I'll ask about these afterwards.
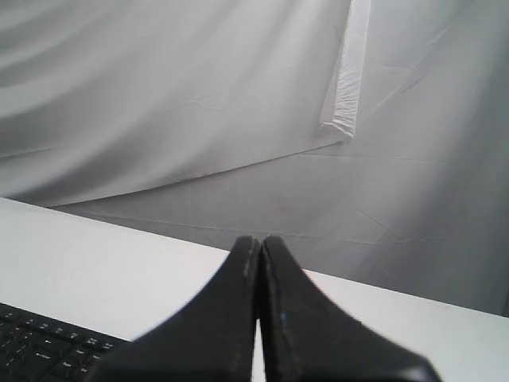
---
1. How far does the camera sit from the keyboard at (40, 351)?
39.2 cm
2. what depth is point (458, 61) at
95.2 cm
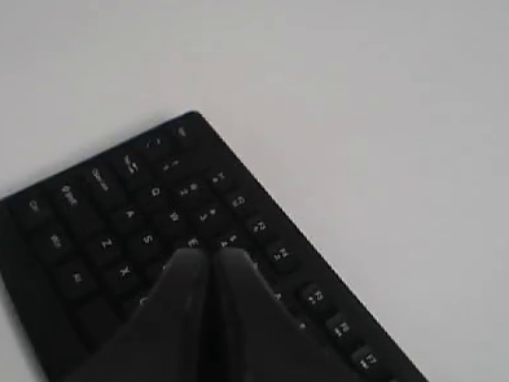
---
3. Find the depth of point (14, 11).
43.9 cm
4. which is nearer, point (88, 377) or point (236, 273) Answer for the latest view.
Point (88, 377)
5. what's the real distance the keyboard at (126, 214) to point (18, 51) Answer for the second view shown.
16.2 cm
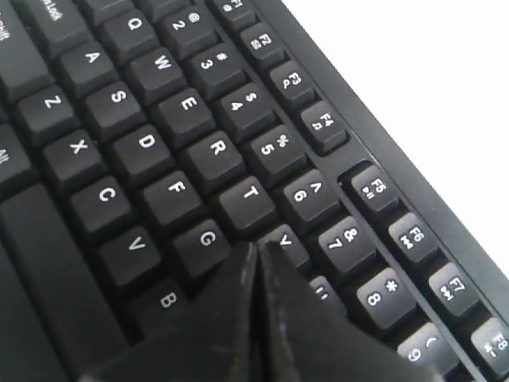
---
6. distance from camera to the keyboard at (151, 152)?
13.5 cm
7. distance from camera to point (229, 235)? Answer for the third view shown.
13.2 cm
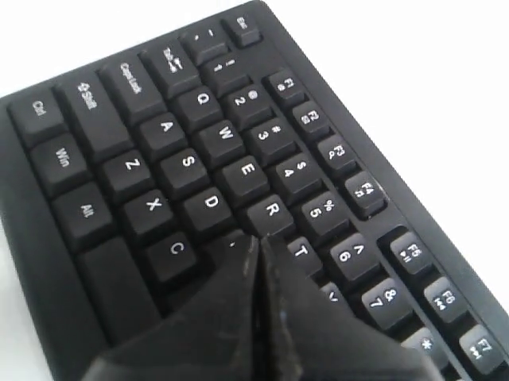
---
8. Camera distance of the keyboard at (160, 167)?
15.2 cm
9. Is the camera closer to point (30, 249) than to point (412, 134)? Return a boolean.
True
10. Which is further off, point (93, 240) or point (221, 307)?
Point (93, 240)
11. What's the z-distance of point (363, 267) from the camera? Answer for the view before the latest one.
13.1 cm
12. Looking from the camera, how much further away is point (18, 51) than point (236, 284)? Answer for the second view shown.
31.7 cm
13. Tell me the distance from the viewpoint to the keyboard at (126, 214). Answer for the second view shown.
33.8 cm
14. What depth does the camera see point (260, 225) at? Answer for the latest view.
14.5 cm
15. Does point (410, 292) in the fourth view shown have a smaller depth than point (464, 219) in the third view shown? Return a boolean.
True
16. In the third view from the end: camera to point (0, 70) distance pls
40.6 cm
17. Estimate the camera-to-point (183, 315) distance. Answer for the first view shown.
7.3 cm
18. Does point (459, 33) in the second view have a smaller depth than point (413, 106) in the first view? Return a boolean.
True
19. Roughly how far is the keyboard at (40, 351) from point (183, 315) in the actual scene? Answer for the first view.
40.5 cm
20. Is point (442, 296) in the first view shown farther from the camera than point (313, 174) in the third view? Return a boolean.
True
